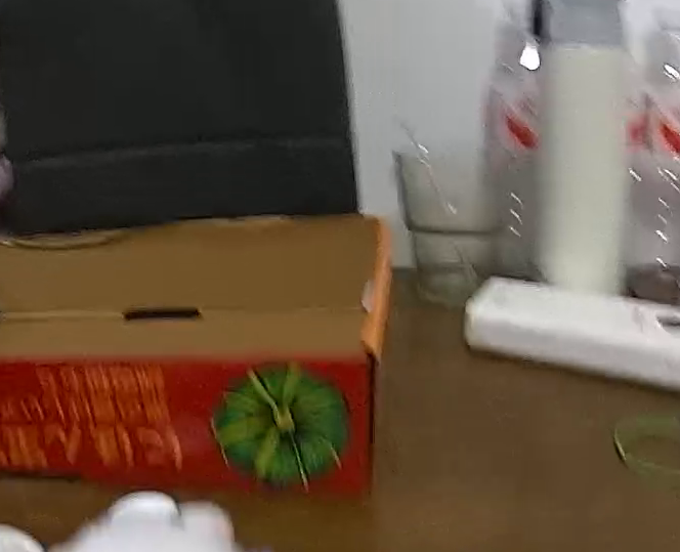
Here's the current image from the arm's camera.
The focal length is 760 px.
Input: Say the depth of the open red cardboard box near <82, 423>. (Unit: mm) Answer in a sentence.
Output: Looking through the camera, the open red cardboard box near <82, 423> is about 325 mm away.
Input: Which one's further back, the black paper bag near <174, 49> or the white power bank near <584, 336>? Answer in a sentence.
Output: When the black paper bag near <174, 49> and the white power bank near <584, 336> are compared by camera distance, the farther is the black paper bag.
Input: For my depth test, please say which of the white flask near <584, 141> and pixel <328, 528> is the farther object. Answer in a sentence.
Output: Between the white flask near <584, 141> and pixel <328, 528>, the object deeper in the scene is the white flask near <584, 141>.
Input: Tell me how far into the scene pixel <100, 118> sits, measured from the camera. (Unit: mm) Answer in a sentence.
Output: Looking through the camera, pixel <100, 118> is about 529 mm away.
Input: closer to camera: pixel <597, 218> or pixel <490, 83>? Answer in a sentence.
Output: Out of pixel <597, 218> and pixel <490, 83>, closest to the camera is pixel <597, 218>.
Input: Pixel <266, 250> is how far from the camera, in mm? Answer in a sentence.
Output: From where the picture was taken, pixel <266, 250> is about 531 mm away.
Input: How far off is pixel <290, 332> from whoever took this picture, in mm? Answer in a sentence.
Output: The camera sees pixel <290, 332> at a depth of 513 mm.
